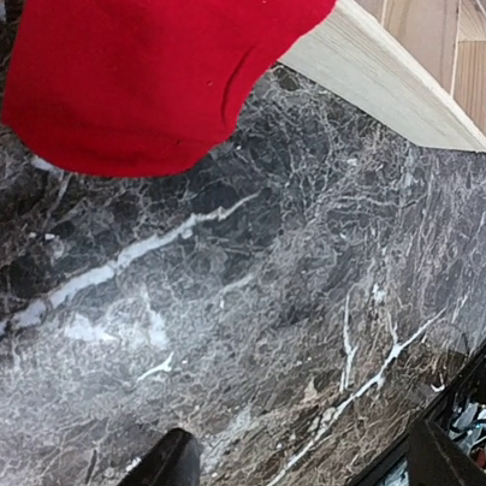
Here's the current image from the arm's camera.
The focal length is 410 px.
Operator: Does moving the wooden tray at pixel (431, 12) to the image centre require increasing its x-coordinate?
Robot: no
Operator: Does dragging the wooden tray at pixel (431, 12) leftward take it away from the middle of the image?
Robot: no
